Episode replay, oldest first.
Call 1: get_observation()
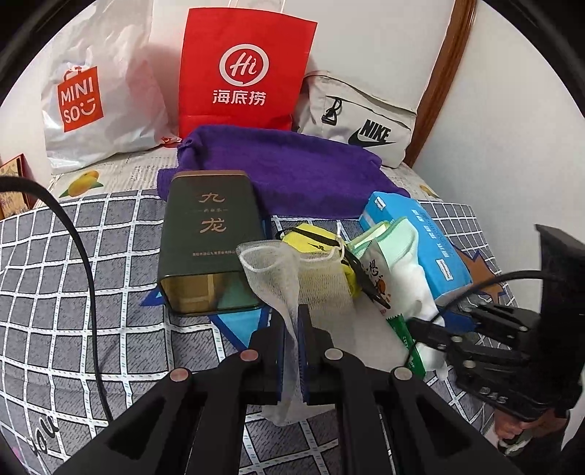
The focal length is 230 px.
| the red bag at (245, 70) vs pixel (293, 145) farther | Pixel (293, 145). |
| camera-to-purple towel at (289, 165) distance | 0.361 metres. |
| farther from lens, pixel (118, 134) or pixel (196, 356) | Pixel (118, 134). |
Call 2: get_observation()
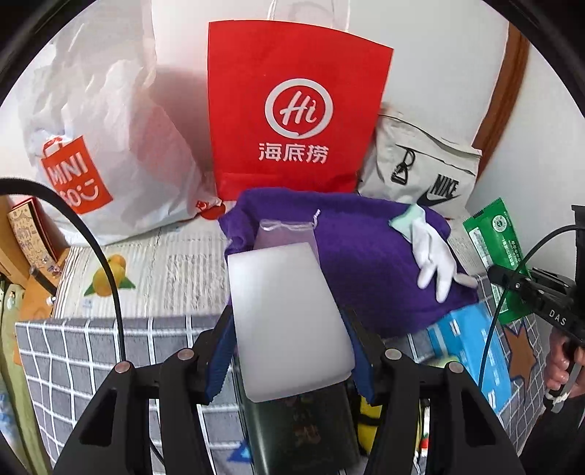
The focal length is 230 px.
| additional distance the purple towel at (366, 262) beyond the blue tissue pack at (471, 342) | 0.119 metres. |
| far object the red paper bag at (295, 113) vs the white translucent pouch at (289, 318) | The red paper bag. |
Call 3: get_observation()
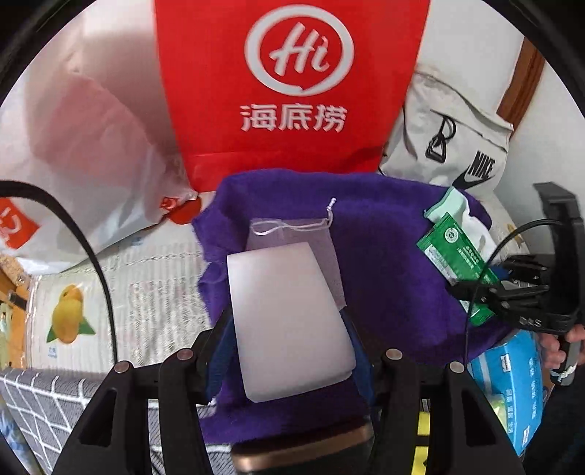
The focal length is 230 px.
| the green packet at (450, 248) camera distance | 0.201 metres. |
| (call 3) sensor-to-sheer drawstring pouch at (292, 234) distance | 0.208 metres. |
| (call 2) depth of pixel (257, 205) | 0.311 metres. |
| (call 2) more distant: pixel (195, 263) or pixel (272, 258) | Pixel (195, 263). |
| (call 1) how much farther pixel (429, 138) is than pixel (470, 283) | 0.403 metres. |
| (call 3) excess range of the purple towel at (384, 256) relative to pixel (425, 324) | 0.036 metres. |
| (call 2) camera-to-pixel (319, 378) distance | 0.083 metres. |
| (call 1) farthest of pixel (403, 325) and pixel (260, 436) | Pixel (403, 325). |
